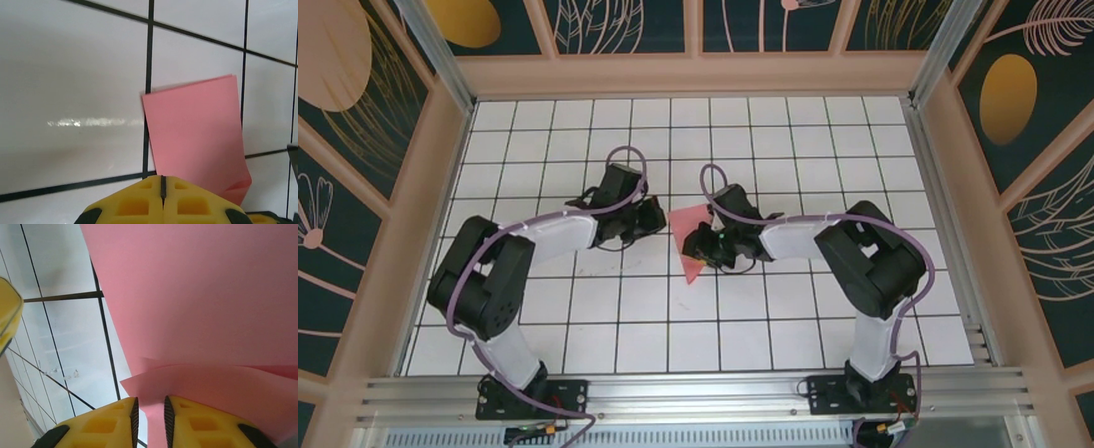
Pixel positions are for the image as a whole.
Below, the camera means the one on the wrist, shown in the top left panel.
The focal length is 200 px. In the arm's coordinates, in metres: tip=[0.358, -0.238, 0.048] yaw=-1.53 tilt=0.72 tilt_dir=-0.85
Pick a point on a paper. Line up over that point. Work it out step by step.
Paper: at (197, 137)
Where the gripper would land: (128, 166)
Error right in the picture ≈ 0.059 m
Error up in the picture ≈ 0.014 m
Picture right, in the arm's axes = (cos(yaw), sin(yaw)) = (cos(-1.53), sin(-1.53)) = (0.041, -0.999)
Picture up, in the arm's axes = (-sin(yaw), cos(yaw)) = (0.999, 0.041)
Move = error right × picture right + error up × picture up = 0.059 × (0.041, -0.999) + 0.014 × (0.999, 0.041) = (0.016, -0.058) m
Goal = tip + move = (0.358, -0.238) + (0.016, -0.058) = (0.374, -0.296) m
Distance to move = √(0.016² + (-0.058)²) = 0.060 m
Lined up to begin with (within 0.02 m)? 0.060 ≥ 0.02, so no
